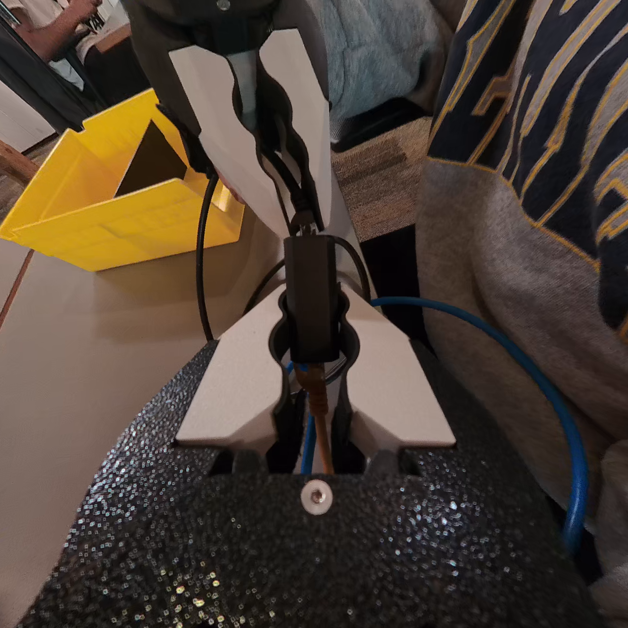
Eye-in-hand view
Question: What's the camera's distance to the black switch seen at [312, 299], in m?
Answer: 0.105 meters

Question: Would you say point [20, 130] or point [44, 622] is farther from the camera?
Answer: point [20, 130]

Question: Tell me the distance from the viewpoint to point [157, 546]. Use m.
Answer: 0.043 meters

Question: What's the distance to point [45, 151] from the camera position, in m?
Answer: 3.046 meters

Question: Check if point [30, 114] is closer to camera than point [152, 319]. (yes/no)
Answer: no

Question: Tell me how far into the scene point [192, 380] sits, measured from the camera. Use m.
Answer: 0.078 meters

